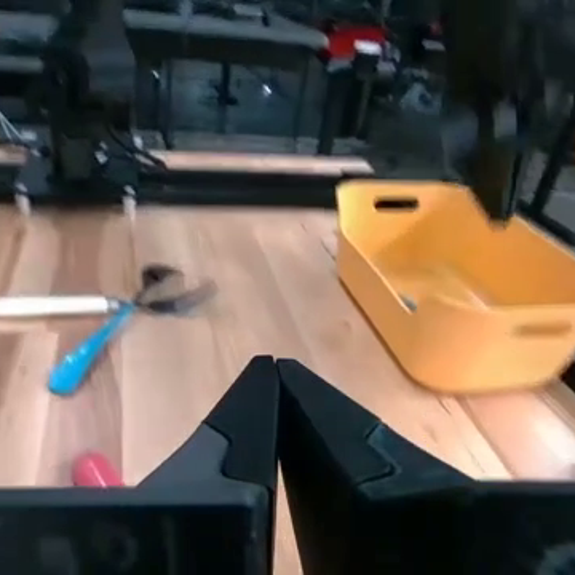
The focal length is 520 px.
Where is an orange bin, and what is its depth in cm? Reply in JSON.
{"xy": [422, 281], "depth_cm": 48.0}
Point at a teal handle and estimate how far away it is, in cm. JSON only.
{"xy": [67, 376], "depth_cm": 32.9}
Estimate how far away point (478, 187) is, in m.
0.343
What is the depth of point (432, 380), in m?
0.352
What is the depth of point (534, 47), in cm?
27.9
